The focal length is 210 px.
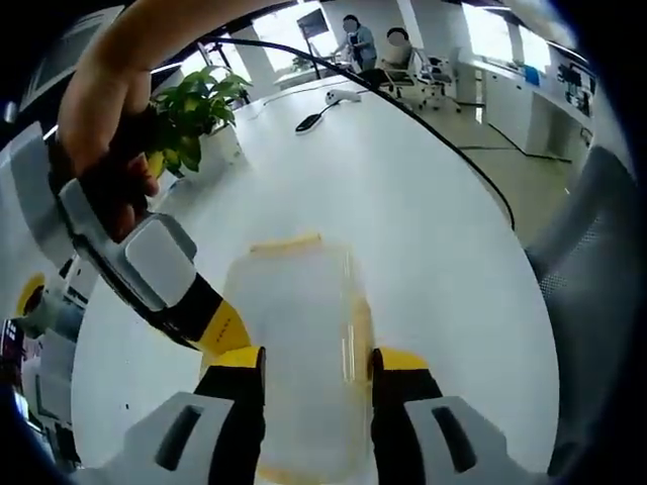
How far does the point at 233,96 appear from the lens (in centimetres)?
39.5

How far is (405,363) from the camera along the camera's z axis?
84mm

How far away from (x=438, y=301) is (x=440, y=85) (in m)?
3.22

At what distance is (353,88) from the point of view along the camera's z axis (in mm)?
739

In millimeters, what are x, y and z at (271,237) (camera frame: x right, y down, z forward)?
(-66, -18, 291)

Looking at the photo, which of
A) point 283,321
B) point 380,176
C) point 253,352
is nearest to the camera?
point 253,352

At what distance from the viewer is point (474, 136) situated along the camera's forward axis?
1.54 metres

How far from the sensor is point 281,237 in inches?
11.23

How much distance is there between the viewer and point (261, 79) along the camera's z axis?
3447 mm

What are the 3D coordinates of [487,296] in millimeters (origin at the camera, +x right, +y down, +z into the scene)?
(165, 45, 158)

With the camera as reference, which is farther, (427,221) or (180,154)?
(180,154)

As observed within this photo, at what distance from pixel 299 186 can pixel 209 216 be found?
0.638 ft

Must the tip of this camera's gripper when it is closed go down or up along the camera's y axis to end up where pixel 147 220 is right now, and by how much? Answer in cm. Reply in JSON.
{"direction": "up", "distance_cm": 6.2}

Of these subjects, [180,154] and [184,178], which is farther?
[184,178]

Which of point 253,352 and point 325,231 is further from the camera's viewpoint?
point 325,231

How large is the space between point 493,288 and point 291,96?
1253 mm

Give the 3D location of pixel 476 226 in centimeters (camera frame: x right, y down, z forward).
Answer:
(18.8, -2.9, 20.4)

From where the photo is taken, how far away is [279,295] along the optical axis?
23.2cm

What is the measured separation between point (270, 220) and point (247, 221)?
4.7 cm

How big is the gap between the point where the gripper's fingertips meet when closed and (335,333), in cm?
7.2

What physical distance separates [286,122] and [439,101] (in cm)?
289.2

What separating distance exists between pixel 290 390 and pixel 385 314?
0.373ft

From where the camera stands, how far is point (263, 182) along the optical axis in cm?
39.5

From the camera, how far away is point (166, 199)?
0.58m

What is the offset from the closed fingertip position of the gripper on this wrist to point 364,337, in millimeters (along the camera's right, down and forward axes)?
(43, 28, 54)

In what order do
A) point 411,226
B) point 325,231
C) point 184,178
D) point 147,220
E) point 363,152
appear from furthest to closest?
1. point 184,178
2. point 363,152
3. point 325,231
4. point 411,226
5. point 147,220

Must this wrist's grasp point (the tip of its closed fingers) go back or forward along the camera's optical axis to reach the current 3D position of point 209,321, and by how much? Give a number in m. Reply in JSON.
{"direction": "back", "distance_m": 0.037}
